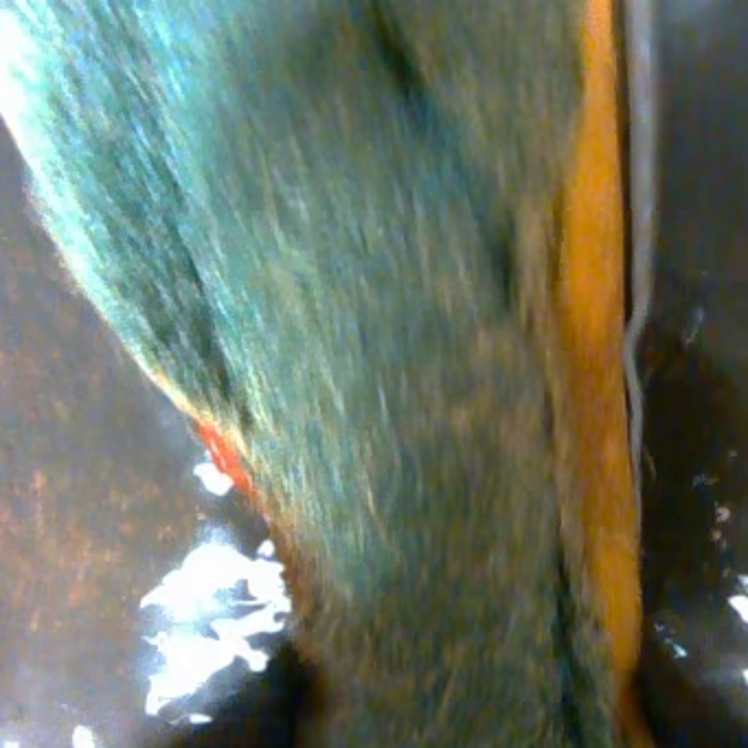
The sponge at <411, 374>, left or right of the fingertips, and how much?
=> left: 0.5 centimetres
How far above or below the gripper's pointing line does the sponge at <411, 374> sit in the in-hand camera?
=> up: 4.6 centimetres
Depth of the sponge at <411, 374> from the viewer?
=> 6.5 centimetres
